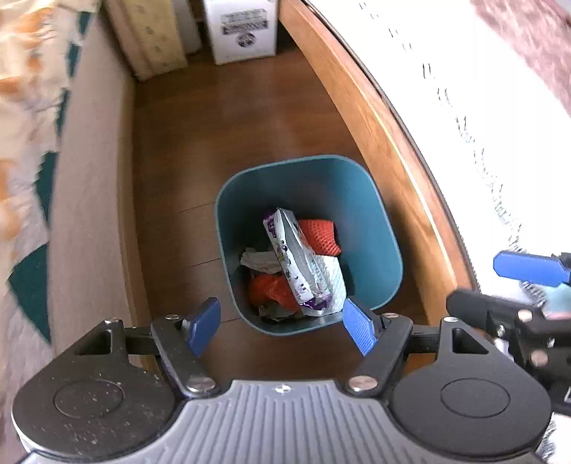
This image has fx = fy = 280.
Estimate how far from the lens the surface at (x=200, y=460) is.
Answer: Estimated at 3.5 cm.
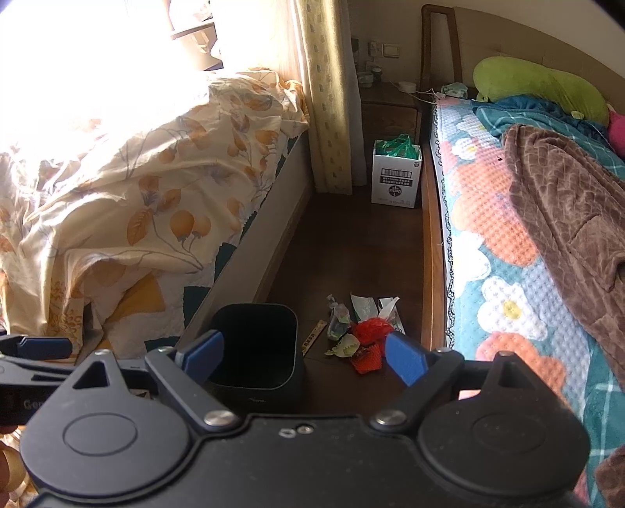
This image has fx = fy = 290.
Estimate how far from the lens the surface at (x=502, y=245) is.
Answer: Estimated at 44.8 cm.
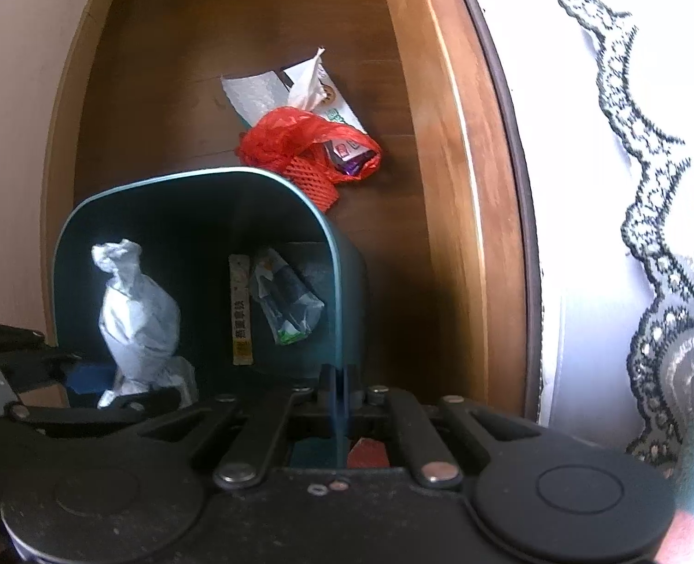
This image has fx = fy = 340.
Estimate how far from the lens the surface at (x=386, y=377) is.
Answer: Estimated at 40.6 cm.
